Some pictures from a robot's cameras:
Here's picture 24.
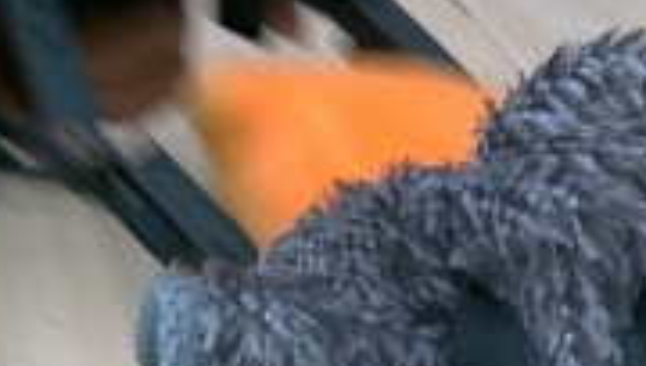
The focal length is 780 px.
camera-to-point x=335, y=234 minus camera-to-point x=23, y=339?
-18.9 centimeters
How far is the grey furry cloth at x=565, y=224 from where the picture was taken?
8.1 centimeters
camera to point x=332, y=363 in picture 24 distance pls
9.0 centimeters
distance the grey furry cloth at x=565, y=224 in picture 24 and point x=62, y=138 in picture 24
11.1 centimeters
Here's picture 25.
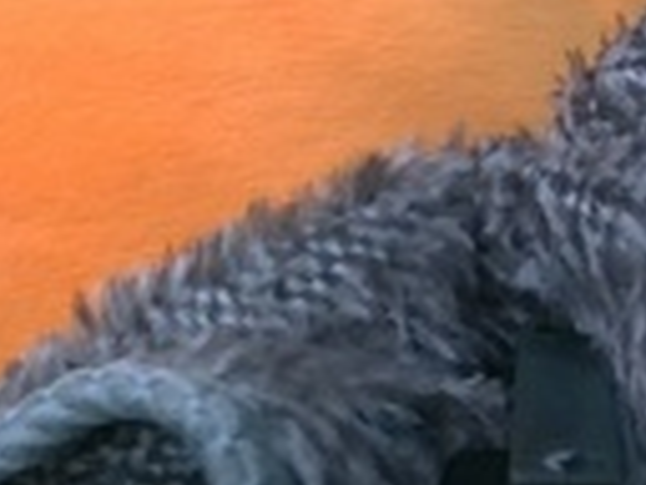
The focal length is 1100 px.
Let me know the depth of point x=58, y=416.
9.4 centimeters
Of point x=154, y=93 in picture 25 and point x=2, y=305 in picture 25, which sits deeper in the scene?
point x=154, y=93 in picture 25
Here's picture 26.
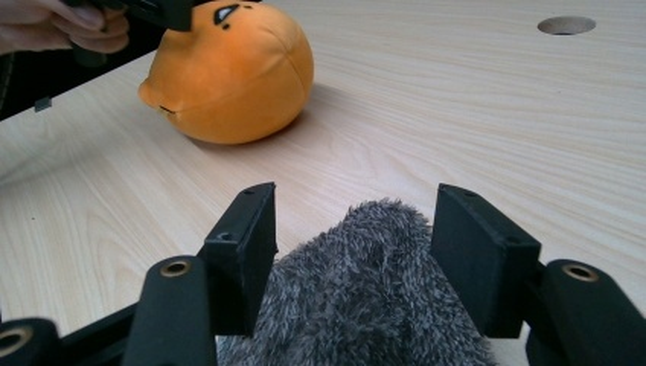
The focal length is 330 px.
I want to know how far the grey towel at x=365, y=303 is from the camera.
12.3 centimeters
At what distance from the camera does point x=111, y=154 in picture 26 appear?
33.4 centimeters
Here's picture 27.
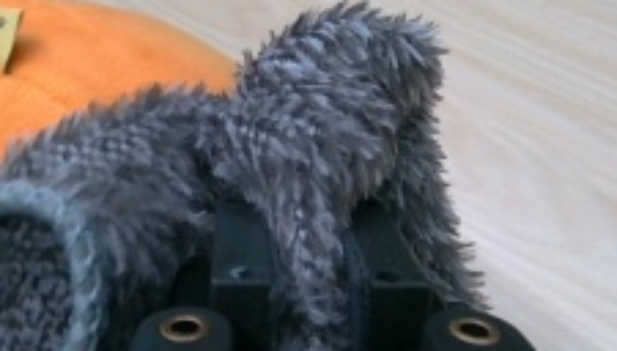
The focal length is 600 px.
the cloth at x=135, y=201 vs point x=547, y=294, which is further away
point x=547, y=294
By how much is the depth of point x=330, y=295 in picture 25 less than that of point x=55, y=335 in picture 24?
18.9 centimeters
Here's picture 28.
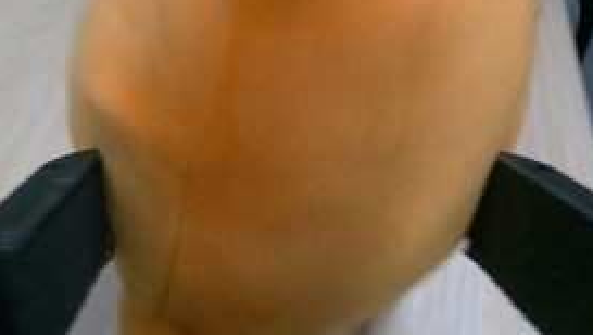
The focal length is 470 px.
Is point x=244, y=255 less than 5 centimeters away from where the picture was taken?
nope
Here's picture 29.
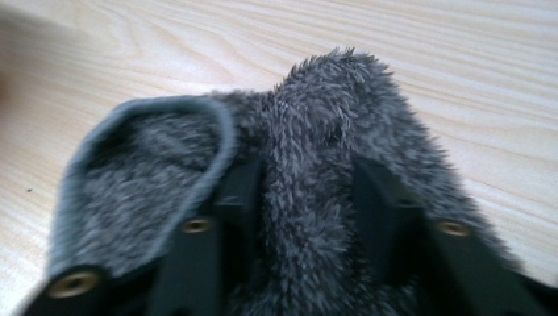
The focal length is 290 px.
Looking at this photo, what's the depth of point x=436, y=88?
14.0 centimeters
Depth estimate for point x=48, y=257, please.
10.4 centimeters
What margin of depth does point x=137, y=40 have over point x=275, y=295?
9.0 centimeters
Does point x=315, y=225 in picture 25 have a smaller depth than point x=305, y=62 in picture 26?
yep
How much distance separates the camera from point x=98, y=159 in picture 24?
16.2 centimeters
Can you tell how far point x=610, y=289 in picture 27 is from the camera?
18.3 centimeters
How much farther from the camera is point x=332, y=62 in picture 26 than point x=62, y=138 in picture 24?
22.1 centimeters
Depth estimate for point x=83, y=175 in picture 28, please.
8.0 centimeters
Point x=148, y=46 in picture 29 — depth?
16.0 centimeters
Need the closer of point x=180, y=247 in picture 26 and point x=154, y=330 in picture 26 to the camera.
point x=154, y=330 in picture 26
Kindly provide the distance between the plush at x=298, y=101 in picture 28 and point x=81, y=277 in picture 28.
4.8 centimeters
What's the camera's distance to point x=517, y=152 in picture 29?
12.2 centimeters
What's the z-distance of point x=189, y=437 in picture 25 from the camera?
8.7 centimeters
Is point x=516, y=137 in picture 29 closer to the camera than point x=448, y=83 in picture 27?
yep
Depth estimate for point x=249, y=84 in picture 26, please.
23.9 centimeters
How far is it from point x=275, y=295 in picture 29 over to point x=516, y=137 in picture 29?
12.6 centimeters
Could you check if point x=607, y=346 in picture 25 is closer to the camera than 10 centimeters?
yep
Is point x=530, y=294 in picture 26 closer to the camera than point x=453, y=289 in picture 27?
yep
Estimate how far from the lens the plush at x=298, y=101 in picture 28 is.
7.4 centimeters
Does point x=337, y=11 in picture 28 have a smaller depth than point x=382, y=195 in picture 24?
yep
